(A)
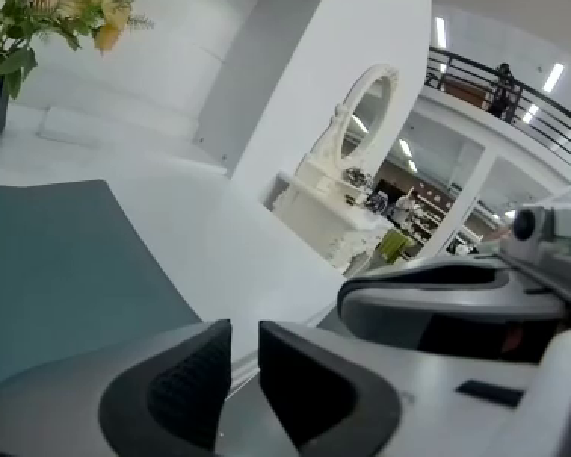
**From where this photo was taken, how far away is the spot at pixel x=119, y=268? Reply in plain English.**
Looking through the camera, the spot at pixel x=119, y=268 is about 156 millimetres away.

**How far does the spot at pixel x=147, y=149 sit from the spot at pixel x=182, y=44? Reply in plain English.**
The real-world distance between the spot at pixel x=182, y=44 and the spot at pixel x=147, y=149 is approximately 320 millimetres.

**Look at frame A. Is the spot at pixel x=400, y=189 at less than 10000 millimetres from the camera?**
Yes.

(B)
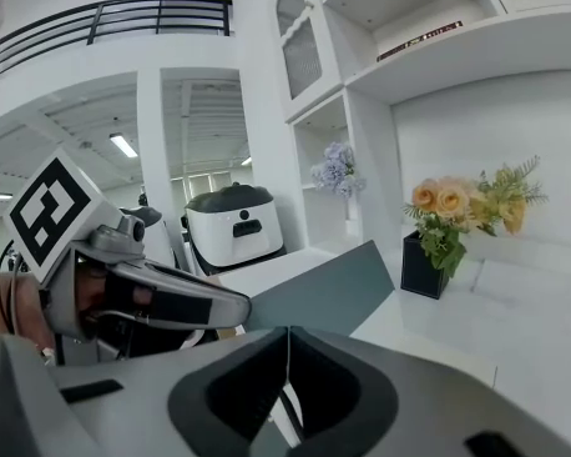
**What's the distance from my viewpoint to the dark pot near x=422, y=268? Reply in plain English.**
From the lens, the dark pot near x=422, y=268 is about 318 millimetres away.

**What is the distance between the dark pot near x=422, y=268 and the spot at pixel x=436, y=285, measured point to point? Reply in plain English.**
A straight line from the dark pot near x=422, y=268 to the spot at pixel x=436, y=285 would be 43 millimetres long.

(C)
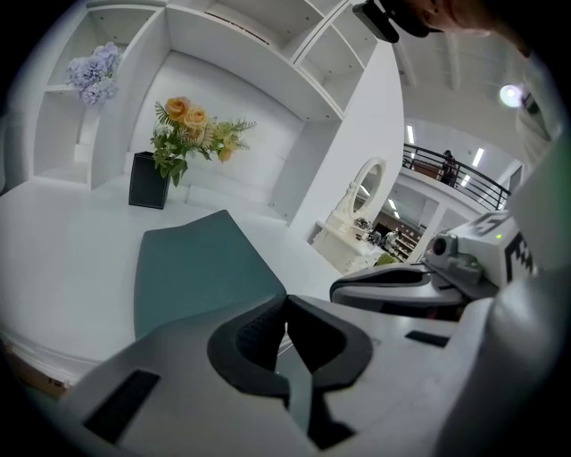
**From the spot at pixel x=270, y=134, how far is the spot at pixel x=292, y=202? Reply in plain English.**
A string stretched from the spot at pixel x=270, y=134 to the spot at pixel x=292, y=202 would measure 343 millimetres.

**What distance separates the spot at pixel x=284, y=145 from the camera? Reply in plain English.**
Seen from the camera, the spot at pixel x=284, y=145 lies at a depth of 627 millimetres.

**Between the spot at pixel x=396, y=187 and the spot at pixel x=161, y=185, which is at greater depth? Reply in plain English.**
Measured from the camera, the farther of the spot at pixel x=396, y=187 and the spot at pixel x=161, y=185 is the spot at pixel x=396, y=187.

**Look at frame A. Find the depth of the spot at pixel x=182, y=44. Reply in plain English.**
Looking through the camera, the spot at pixel x=182, y=44 is about 437 millimetres away.

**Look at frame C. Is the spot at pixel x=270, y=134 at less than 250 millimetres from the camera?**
No.

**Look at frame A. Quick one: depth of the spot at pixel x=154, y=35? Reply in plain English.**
Relative to the camera, the spot at pixel x=154, y=35 sits at a depth of 376 millimetres.

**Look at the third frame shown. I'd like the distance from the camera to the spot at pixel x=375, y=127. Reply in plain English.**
From where the picture was taken, the spot at pixel x=375, y=127 is about 860 millimetres away.

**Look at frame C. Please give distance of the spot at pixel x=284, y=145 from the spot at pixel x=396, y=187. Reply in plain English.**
From the spot at pixel x=284, y=145 to the spot at pixel x=396, y=187 it is 4578 millimetres.

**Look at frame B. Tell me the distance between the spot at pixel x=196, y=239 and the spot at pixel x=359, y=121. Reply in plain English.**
The distance from the spot at pixel x=196, y=239 to the spot at pixel x=359, y=121 is 977 millimetres.

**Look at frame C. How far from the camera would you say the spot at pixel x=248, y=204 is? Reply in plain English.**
The distance from the camera to the spot at pixel x=248, y=204 comes out to 602 millimetres.

